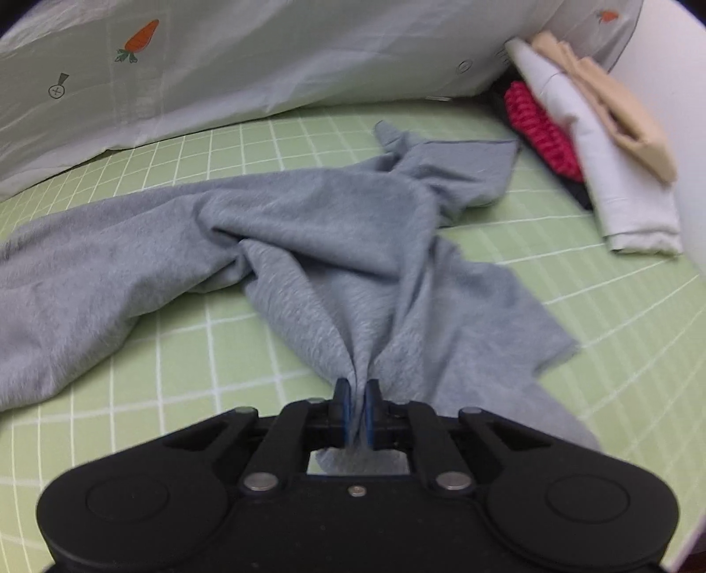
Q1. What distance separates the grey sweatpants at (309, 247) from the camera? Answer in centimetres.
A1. 19.7 centimetres

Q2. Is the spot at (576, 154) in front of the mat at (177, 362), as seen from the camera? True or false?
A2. False

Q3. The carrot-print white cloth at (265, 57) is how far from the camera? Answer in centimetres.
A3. 30.6 centimetres

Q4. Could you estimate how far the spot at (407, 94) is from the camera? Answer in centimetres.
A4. 41.3 centimetres

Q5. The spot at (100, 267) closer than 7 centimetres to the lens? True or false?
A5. False

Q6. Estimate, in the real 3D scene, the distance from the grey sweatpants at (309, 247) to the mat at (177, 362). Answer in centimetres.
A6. 11.1 centimetres

